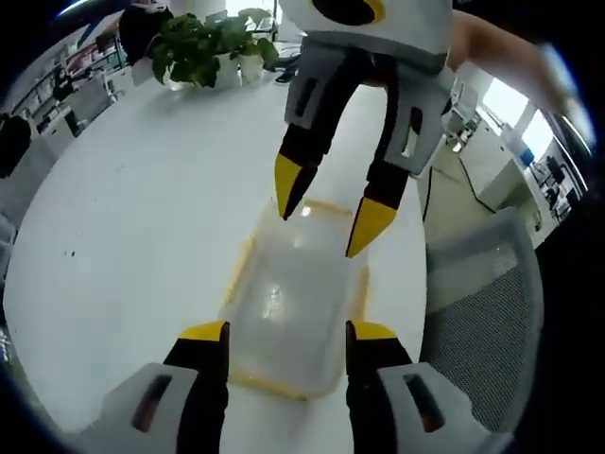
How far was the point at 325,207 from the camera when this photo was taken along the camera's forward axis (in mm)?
288

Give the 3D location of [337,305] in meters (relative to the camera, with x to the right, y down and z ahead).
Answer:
(0.050, 0.091, 0.221)

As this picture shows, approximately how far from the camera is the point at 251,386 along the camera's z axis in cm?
16.4

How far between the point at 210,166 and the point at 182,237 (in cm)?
13.5

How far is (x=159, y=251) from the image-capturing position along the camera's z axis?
0.742 ft

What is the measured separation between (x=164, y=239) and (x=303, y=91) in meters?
0.251

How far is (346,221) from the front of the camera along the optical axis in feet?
0.917

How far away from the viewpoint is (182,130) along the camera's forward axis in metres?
0.357

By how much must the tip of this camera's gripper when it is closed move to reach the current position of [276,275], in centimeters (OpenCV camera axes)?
(-2.0, 0.5, 10.8)

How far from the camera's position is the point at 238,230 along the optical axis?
0.255 m

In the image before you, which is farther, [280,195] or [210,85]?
[210,85]

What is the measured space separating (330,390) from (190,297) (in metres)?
0.196

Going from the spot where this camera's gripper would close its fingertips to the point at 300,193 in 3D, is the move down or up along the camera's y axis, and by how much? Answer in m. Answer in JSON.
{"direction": "up", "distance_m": 0.075}

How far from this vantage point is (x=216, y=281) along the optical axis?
219 mm

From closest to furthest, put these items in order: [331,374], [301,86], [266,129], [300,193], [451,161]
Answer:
[301,86] → [300,193] → [331,374] → [266,129] → [451,161]

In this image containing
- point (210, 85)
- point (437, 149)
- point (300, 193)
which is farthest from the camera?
point (210, 85)

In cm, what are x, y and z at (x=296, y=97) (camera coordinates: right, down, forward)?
(0.0, -8.1, 10.5)

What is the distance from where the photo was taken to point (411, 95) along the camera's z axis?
7.1 centimetres

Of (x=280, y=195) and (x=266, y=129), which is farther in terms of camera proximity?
(x=266, y=129)

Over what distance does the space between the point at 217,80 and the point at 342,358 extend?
0.676 metres

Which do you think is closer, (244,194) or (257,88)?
(244,194)

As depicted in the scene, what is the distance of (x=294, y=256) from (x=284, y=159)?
0.476 ft

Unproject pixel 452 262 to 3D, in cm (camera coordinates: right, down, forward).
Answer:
(24.5, 5.2, 23.9)

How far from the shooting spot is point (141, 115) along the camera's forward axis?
0.405 meters

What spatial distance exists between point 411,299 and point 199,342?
26.2 cm

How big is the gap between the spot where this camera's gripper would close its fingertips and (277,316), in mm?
98

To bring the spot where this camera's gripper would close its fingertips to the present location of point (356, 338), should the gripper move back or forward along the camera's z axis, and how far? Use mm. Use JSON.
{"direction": "back", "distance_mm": 41}
